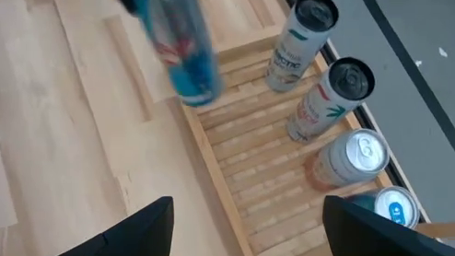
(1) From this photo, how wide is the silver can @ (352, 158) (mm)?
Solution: Probably around 59 millimetres.
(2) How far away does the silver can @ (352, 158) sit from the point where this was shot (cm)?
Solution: 34.8 centimetres.
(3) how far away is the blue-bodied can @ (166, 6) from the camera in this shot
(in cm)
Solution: It's roughly 23.3 centimetres from the lens.
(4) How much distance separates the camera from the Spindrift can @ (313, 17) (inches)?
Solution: The depth is 14.1 inches.
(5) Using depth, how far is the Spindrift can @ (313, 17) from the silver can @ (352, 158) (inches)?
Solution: approx 6.9 inches
